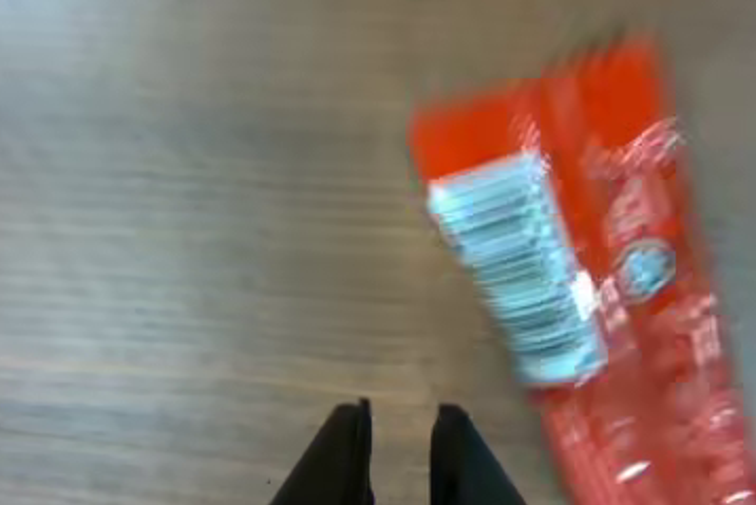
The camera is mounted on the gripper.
1. Looking at the gripper, is the red stick pack near x=547, y=157 off to its left or its right? Answer in JSON.
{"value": "right"}
2. How long is a straight line from the fingertips to the barcode near x=493, y=206? Report lengths in cm. Answer in JSON.
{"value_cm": 3.5}
3. In the image seen by the wrist camera, must the arm shift upward or downward to aim at the red stick pack near x=547, y=157? Answer in JSON.
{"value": "up"}
